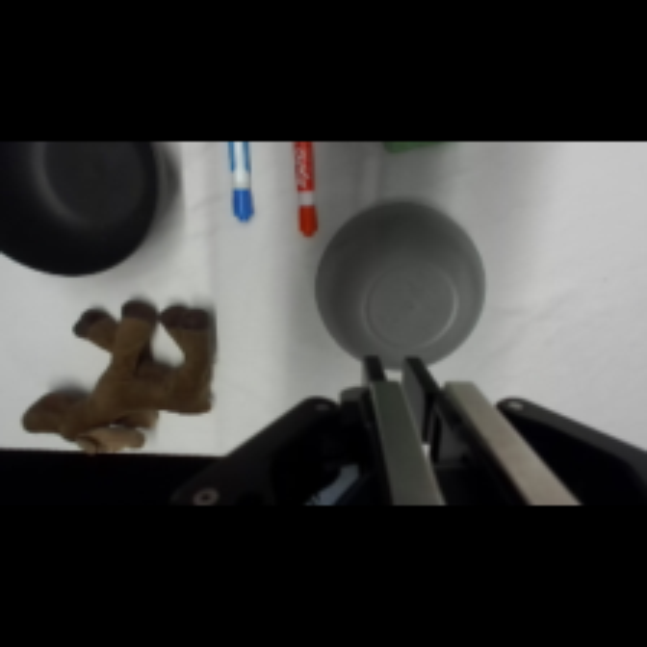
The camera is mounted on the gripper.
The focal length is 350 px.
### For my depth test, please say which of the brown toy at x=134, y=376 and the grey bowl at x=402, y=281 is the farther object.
Looks like the brown toy.

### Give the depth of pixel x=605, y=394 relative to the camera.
Depth: 42 cm.

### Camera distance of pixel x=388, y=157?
The camera is 34 cm from pixel x=388, y=157.

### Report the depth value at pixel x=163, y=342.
Roughly 39 cm from the viewpoint.

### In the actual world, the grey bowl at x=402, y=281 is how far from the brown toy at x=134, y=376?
Roughly 29 cm.

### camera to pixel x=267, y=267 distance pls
Approximately 37 cm.

